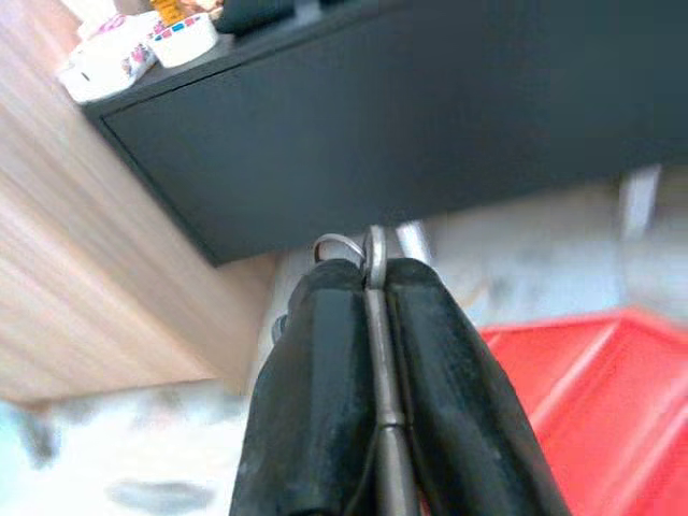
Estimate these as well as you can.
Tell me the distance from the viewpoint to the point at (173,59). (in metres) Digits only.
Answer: 0.602
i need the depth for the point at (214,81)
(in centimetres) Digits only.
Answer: 57.4
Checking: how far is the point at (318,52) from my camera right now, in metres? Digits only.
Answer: 0.534
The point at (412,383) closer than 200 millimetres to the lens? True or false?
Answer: true
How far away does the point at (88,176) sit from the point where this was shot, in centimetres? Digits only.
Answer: 60.1
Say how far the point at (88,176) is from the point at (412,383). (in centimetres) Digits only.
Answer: 66.2
